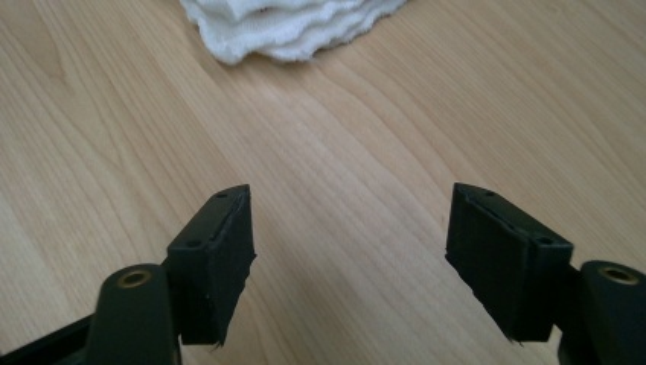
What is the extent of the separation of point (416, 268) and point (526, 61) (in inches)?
6.49

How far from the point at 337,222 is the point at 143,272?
9.3 centimetres

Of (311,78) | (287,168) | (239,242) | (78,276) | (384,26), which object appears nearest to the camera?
(239,242)

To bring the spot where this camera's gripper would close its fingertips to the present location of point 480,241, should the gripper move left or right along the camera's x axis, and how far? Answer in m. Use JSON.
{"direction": "right", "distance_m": 0.030}

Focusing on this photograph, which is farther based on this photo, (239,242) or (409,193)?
(409,193)

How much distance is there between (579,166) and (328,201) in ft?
0.500

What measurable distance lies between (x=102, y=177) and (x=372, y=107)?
0.129m

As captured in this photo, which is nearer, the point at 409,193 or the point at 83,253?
the point at 83,253

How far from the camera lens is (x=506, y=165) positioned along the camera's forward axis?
0.180 meters

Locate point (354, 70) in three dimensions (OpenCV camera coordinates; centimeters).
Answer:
(1.8, -6.2, 18.3)

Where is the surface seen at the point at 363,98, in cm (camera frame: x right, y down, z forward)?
(2.2, -4.5, 17.7)

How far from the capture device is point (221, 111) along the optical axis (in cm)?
15.7

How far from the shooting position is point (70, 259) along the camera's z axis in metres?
0.122

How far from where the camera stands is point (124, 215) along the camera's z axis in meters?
0.131

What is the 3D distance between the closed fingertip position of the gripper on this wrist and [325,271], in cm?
4.1

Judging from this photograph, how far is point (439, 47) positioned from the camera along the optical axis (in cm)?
20.4

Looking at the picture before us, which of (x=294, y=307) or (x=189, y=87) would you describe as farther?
(x=189, y=87)

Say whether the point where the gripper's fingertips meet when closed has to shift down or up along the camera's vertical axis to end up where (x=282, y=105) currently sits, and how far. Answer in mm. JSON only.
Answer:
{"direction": "up", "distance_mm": 45}

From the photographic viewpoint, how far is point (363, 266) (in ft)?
0.469

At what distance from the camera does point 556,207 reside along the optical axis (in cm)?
17.5

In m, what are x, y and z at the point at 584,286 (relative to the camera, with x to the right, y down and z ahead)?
(0.049, 0.019, 0.061)

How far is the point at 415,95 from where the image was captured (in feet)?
0.609

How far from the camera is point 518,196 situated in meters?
0.173

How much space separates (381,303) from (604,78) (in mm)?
226

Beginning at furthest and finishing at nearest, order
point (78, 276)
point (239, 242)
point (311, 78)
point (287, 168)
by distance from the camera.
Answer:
point (311, 78) → point (287, 168) → point (78, 276) → point (239, 242)

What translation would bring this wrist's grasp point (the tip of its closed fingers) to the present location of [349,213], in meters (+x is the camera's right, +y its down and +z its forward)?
(0.004, 0.008, 0.039)

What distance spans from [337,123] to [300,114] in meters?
0.019
